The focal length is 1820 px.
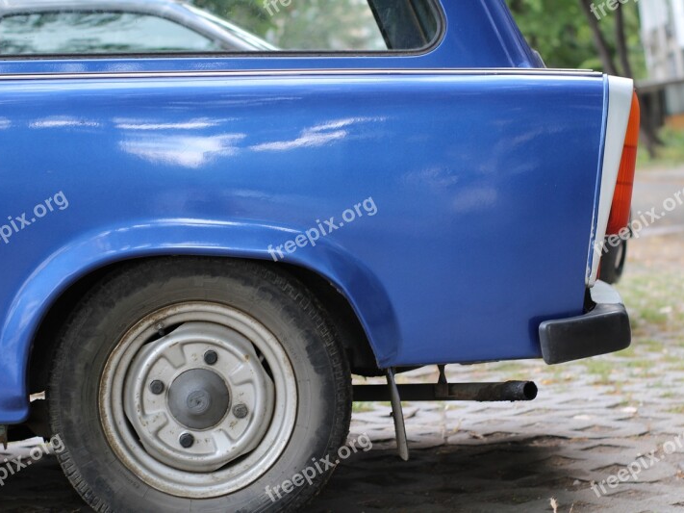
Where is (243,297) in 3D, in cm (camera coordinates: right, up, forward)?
(-28, -12, 509)

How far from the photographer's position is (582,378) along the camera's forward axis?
9945mm

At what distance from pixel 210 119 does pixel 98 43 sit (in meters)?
1.29

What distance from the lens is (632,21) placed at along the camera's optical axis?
79293 millimetres

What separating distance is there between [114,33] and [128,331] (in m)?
1.45

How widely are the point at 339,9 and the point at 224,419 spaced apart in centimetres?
141

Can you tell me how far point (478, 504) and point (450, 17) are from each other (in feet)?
5.25

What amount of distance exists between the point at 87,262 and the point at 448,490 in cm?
194

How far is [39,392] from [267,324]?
83 centimetres

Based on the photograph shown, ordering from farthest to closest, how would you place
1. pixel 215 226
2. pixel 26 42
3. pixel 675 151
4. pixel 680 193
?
pixel 675 151, pixel 680 193, pixel 26 42, pixel 215 226

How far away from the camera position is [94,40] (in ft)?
20.0

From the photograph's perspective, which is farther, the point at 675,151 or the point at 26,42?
the point at 675,151

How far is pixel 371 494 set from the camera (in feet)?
20.6

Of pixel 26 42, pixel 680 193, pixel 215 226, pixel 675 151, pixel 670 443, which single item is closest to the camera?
pixel 215 226

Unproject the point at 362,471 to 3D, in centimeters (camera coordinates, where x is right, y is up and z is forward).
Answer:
(8, -81, 685)

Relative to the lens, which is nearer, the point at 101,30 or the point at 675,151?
the point at 101,30

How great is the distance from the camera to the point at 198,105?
16.2 feet

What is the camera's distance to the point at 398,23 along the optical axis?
5523 mm

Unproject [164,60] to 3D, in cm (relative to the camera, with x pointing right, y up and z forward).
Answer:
(-53, 58, 539)

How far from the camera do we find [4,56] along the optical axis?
540 cm

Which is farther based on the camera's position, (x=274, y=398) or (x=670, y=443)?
(x=670, y=443)

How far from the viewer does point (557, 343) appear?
201 inches

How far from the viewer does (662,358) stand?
422 inches
